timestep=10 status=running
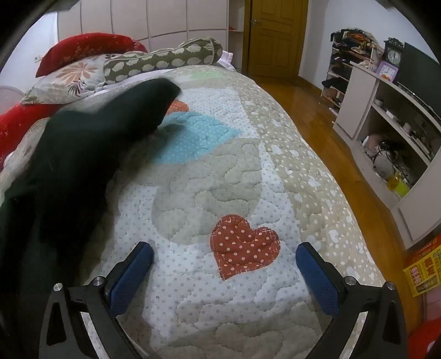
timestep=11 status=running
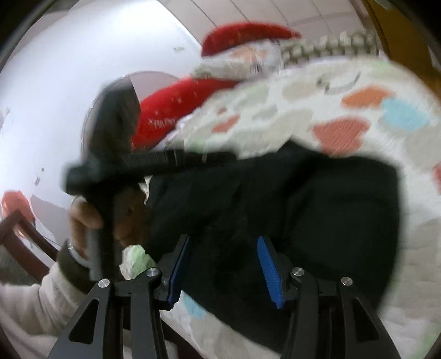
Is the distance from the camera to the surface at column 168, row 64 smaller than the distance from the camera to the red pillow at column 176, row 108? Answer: No.
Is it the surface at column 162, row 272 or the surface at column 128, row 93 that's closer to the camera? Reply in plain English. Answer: It's the surface at column 162, row 272.
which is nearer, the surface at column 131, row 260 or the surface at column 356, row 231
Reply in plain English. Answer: The surface at column 356, row 231, I think.
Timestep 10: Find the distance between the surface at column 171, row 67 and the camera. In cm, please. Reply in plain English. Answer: Looks like 41 centimeters.
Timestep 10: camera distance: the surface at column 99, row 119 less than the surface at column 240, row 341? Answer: No.
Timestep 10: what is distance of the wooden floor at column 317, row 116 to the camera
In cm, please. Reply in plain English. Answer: I'd estimate 137 centimeters.
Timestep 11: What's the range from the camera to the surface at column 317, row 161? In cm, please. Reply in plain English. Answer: 15 centimeters or so.
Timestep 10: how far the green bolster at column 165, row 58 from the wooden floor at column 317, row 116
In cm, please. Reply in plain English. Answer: About 154 centimeters.
